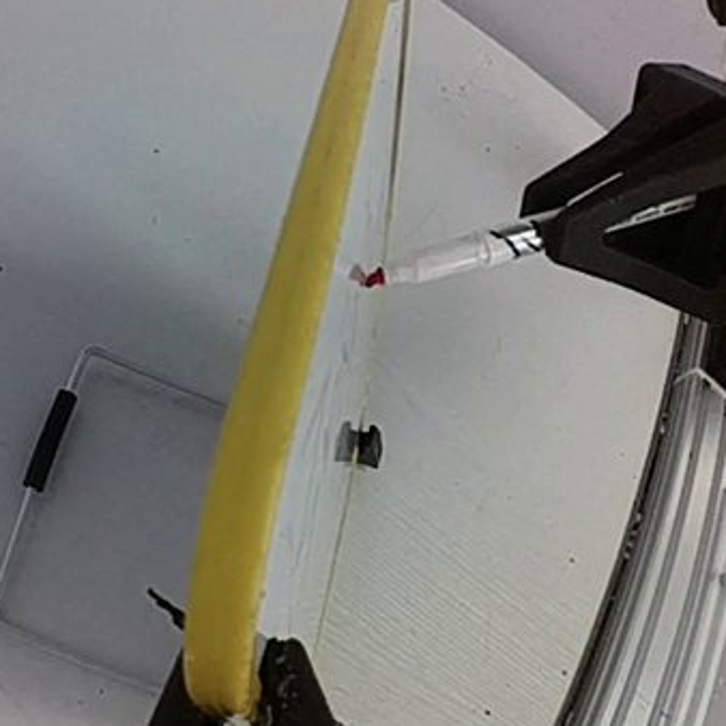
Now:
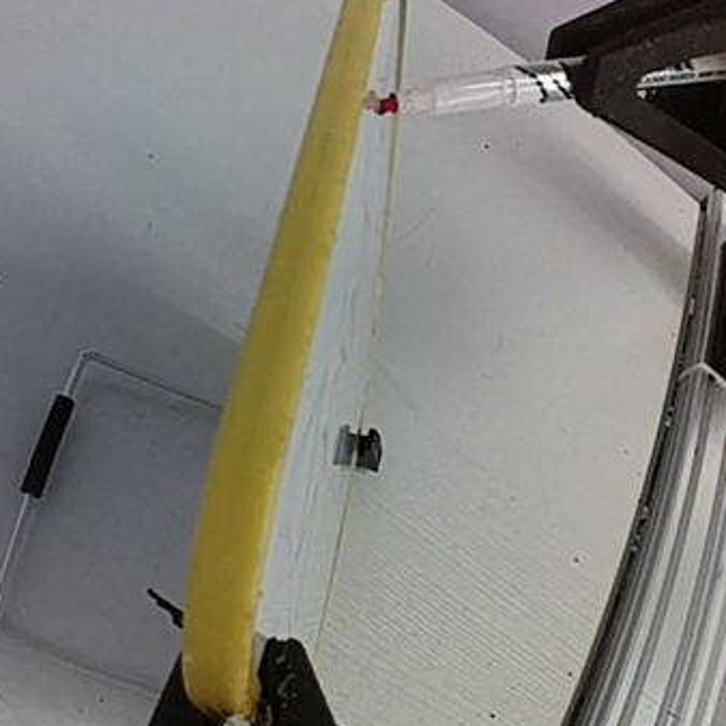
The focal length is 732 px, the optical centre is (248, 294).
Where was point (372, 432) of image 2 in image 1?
[373, 429]
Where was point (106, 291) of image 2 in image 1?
[109, 285]
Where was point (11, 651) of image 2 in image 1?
[11, 643]
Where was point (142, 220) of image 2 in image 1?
[146, 215]
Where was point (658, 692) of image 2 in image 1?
[651, 693]
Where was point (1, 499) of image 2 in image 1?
[3, 492]
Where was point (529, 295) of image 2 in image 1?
[528, 297]
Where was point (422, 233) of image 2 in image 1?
[422, 233]
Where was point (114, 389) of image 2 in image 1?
[117, 383]
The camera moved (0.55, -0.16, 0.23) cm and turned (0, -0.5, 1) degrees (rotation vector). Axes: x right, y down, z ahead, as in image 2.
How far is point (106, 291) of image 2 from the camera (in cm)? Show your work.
Same point in image 1: (109, 285)
Lens distortion: small
With the camera's turn undone = (109, 285) rotated by (0, 0.5, -1) degrees = (115, 287)
Parallax in x = 115 - 106 = 9 px, too small to triangulate
Depth ≈ 41.2 cm
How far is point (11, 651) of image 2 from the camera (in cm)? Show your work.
Same point in image 1: (11, 643)
Lens distortion: too large to triangulate
Depth ≈ 29.3 cm
